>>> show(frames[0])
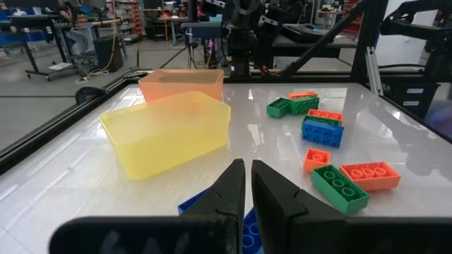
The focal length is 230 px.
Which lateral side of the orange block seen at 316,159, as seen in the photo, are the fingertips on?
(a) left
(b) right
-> a
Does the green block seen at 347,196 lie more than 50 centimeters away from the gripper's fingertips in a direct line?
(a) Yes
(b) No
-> b
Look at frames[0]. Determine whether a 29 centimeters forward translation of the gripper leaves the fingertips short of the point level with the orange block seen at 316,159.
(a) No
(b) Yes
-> a
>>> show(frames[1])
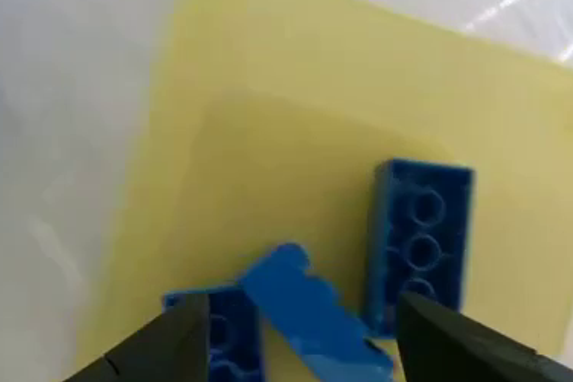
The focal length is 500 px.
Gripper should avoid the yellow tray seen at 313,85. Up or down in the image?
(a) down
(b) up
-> a
